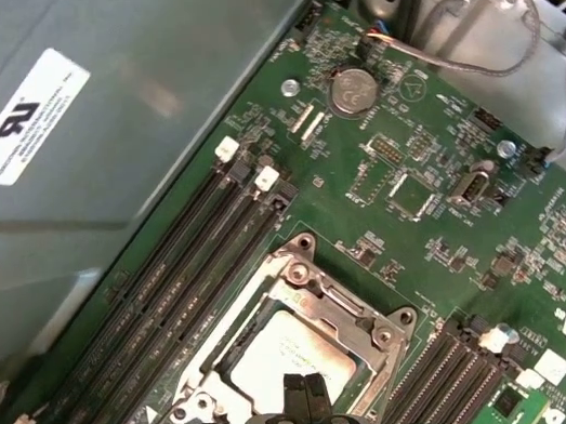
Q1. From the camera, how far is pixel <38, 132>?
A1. About 8.9 centimeters

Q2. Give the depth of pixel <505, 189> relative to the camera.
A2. About 19.2 centimeters

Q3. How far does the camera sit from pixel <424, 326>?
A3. About 19.0 centimeters

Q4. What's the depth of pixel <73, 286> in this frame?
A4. About 18.0 centimeters

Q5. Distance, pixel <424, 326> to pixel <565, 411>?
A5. About 7.4 centimeters

